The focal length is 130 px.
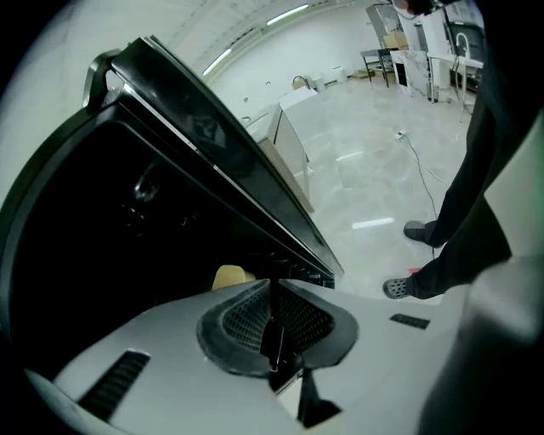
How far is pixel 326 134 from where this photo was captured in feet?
5.277

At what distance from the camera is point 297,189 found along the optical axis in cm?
90.8

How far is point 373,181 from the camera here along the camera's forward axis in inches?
36.41

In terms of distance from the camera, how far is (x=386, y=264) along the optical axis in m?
0.618

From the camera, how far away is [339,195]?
41.16 inches

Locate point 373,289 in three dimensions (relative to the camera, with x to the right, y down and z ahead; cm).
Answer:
(60.8, 44.2, 59.8)

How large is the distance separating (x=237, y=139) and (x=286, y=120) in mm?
1282

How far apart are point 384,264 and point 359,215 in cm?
39.8

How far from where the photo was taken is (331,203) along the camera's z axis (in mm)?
1051

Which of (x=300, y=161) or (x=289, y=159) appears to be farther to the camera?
(x=300, y=161)

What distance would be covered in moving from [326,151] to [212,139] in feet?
5.523

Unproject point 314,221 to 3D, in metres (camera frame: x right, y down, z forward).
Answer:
(0.352, 0.041, 1.054)

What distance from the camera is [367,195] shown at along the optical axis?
901mm

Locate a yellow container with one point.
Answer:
[231,278]

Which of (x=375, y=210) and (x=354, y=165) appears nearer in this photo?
(x=375, y=210)

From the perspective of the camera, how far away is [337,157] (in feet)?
4.245

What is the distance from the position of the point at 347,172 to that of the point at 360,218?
1.723ft
